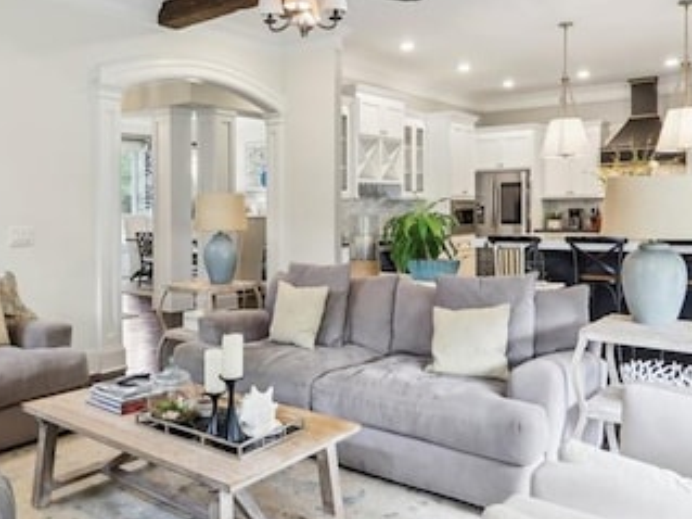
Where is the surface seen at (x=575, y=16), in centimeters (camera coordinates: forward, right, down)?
(584, 196, -211)

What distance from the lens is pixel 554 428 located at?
3.13 m

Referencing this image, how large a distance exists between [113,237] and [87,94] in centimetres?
110

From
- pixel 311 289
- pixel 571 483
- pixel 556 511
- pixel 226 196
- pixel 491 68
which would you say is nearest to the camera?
pixel 556 511

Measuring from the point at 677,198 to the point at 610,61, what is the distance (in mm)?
5237

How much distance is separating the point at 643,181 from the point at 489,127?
23.5 feet

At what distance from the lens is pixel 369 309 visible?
4.16 metres

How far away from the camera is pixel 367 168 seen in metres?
7.31

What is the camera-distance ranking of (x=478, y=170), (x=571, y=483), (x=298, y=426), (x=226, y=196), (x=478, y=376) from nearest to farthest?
1. (x=571, y=483)
2. (x=298, y=426)
3. (x=478, y=376)
4. (x=226, y=196)
5. (x=478, y=170)

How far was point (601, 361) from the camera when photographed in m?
3.61

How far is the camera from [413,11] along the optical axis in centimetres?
553

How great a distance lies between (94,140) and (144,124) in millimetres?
5617

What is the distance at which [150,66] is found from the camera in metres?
5.09

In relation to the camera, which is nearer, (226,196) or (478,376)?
(478,376)

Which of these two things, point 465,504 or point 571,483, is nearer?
point 571,483

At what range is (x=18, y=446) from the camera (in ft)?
11.6

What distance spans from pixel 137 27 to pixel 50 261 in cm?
194

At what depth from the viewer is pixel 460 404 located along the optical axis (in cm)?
308

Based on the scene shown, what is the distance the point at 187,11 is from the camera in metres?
4.89

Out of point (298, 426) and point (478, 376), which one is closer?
point (298, 426)

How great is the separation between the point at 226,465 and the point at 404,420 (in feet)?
3.53

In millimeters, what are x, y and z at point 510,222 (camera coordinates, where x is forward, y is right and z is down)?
(9767, 2293, -553)

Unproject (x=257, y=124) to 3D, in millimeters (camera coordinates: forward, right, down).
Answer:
(8598, -1185, -1775)
